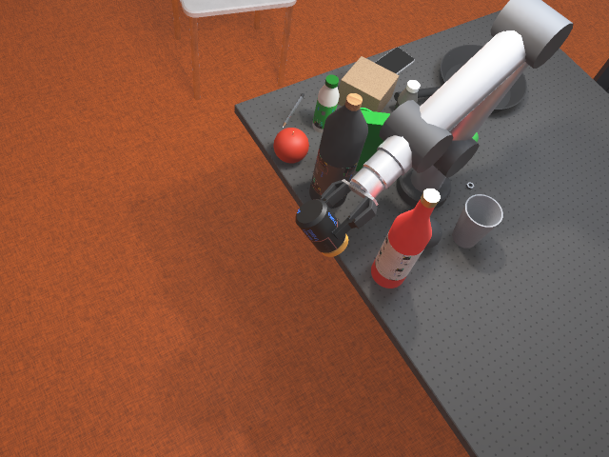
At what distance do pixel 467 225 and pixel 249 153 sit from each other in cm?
130.2

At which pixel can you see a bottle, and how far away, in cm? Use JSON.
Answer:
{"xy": [325, 102], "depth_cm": 131.8}

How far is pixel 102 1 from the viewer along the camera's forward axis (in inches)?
105.90

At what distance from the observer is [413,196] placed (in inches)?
51.25

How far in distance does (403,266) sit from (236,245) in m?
1.09

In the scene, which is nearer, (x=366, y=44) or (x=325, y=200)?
(x=325, y=200)

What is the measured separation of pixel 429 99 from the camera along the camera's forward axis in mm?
1073

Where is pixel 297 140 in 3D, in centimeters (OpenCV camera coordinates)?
(-1.6, -20.1, 129.2)

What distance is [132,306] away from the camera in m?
1.95

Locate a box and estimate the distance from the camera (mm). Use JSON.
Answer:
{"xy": [368, 85], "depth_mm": 1399}

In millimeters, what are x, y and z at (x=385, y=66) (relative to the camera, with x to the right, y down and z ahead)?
(223, -444, 1549)

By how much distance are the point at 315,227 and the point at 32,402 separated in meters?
1.25

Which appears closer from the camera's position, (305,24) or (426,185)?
(426,185)

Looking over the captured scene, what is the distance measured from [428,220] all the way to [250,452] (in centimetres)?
108.6

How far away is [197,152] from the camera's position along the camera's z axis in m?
2.31

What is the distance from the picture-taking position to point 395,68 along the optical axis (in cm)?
155.0

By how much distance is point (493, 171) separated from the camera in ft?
4.64

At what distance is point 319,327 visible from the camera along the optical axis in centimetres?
199.1

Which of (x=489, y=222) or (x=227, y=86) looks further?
(x=227, y=86)
